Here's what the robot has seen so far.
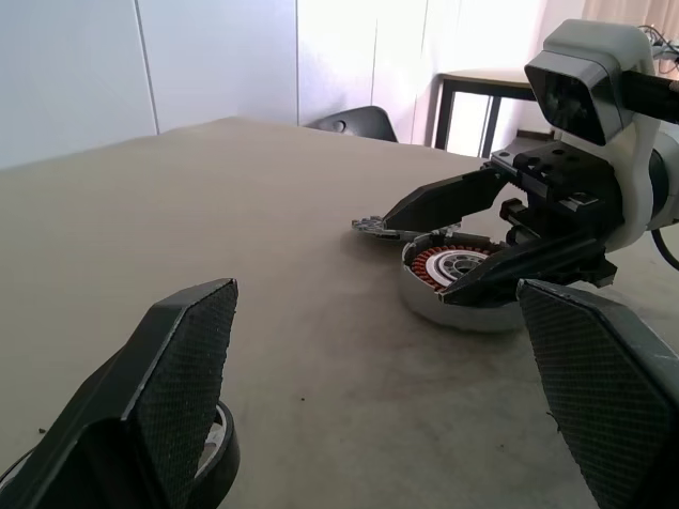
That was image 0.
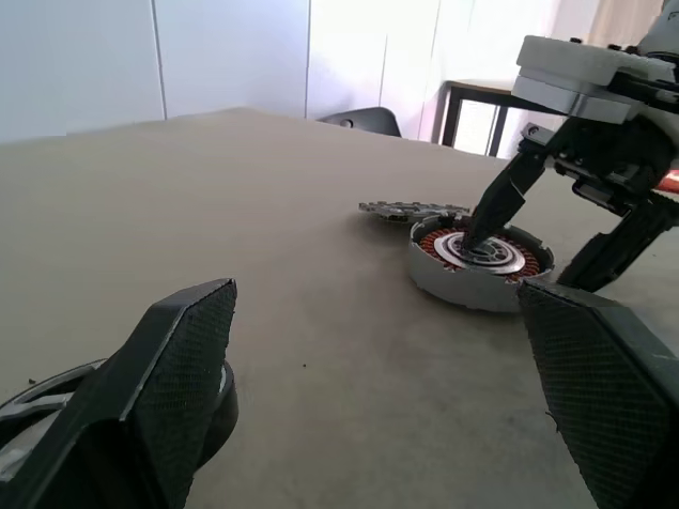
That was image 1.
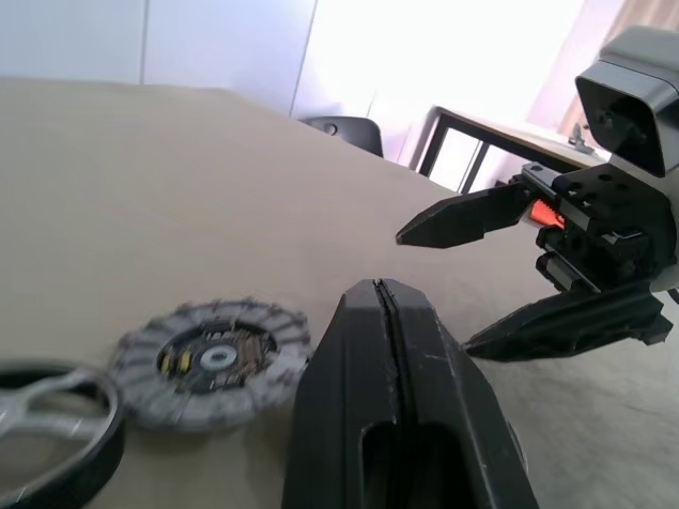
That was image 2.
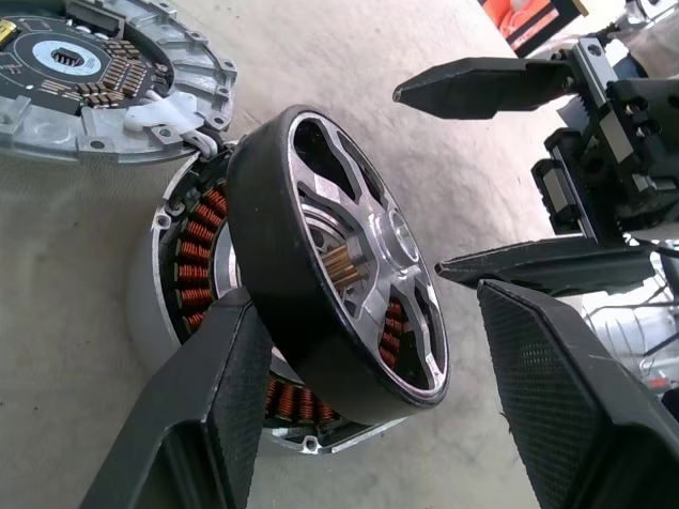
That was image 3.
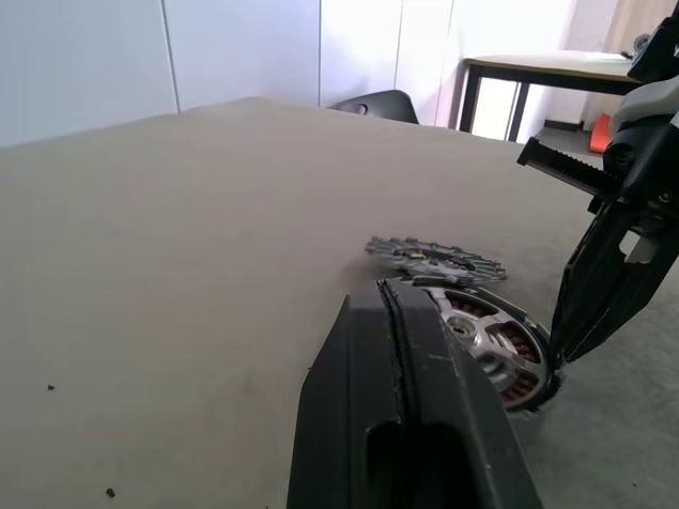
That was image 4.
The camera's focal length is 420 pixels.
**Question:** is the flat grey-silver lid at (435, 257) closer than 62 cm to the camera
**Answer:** yes

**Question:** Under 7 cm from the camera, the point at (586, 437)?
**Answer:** no

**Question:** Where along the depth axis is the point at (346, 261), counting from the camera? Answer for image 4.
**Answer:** About 30.2 cm from the camera.

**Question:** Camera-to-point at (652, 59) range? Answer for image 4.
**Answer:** Around 17.8 cm.

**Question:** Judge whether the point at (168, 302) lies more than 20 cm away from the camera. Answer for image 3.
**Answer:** no

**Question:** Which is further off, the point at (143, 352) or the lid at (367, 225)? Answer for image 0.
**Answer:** It would be the lid at (367, 225).

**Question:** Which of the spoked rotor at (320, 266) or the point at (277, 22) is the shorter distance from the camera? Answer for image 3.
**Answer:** I'd say the spoked rotor at (320, 266).

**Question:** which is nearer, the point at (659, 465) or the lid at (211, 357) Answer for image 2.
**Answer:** Should be the lid at (211, 357).

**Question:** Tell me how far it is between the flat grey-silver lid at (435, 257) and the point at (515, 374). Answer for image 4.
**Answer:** Roughly 9.8 cm.

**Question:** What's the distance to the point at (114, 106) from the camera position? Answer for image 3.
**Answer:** It's about 12.5 cm away.

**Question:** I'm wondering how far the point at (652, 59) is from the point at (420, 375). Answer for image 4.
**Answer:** About 19.6 cm, straight-line.

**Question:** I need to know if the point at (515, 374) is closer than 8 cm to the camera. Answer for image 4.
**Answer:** no

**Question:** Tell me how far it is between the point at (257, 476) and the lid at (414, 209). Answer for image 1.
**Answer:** Estimated: 23.6 cm.

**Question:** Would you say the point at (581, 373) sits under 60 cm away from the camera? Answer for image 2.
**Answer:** yes

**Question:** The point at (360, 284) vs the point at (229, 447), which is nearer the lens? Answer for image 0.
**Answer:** It looks like the point at (229, 447) is nearer.

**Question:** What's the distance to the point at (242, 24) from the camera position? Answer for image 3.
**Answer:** It's 21.7 cm away.

